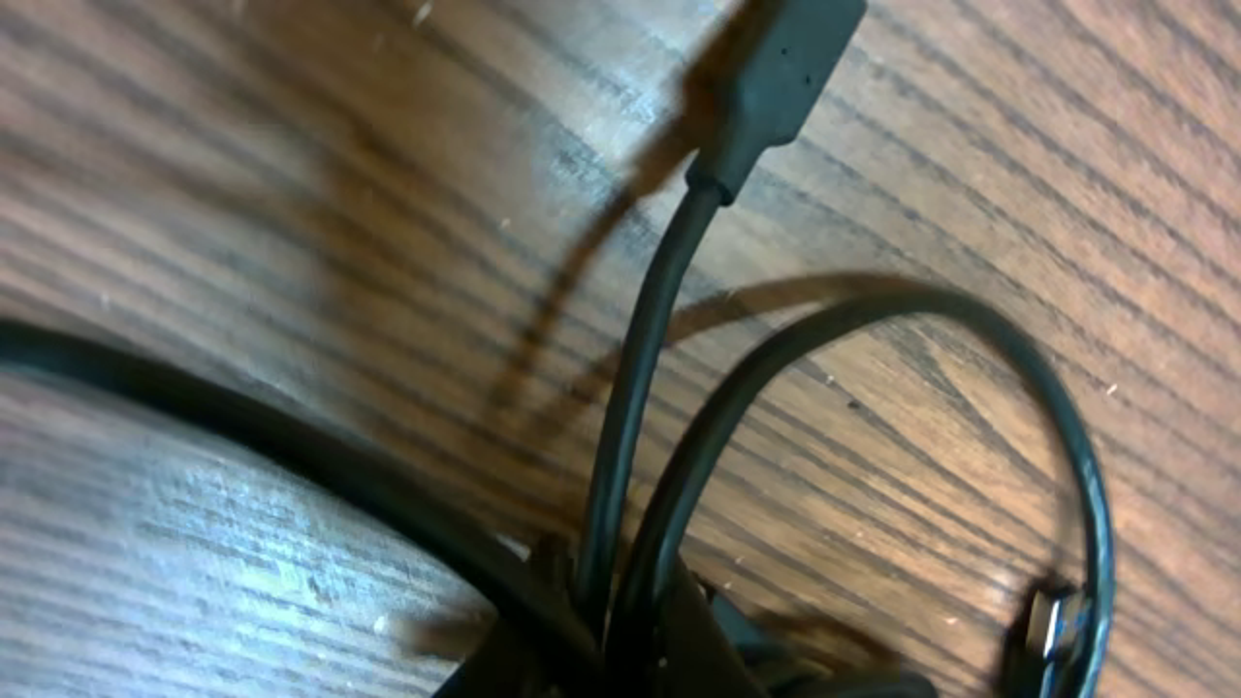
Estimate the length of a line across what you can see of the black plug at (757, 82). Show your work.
Physical size ~ 1.3 cm
Edges: (726, 66), (810, 111)
Size in pixels = sqrt((810 - 726)**2 + (111 - 66)**2) = 95 px
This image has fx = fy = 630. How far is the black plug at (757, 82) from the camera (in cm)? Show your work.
Depth = focal length * physical size / size in pixels = 630 * 1.3 / 95 = 8.6 cm
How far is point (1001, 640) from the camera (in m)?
0.14
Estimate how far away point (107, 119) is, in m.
0.07
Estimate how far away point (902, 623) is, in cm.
12.7
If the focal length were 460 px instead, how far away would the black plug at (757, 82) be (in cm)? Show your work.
Depth = focal length * physical size / size in pixels = 460 * 1.3 / 95 = 6.3 cm
